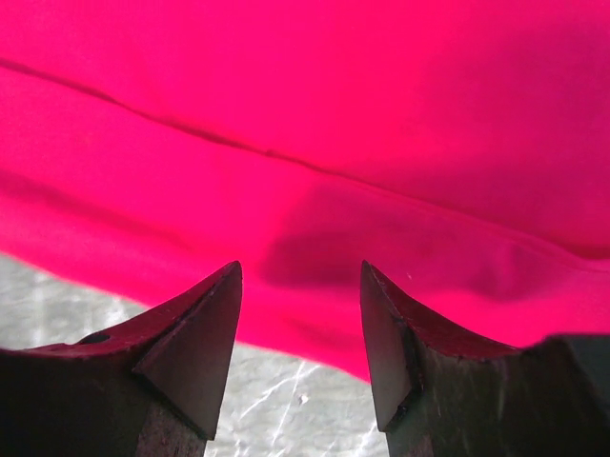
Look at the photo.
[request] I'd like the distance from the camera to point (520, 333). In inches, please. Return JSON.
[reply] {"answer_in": 6.8}
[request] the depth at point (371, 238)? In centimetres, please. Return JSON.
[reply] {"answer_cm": 15.8}
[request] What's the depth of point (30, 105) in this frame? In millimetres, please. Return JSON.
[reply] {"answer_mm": 153}
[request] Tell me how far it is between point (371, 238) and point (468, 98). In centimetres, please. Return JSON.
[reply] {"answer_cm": 6.5}
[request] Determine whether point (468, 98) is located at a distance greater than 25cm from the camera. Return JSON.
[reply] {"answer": false}
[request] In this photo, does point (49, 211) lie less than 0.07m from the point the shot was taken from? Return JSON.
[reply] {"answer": false}
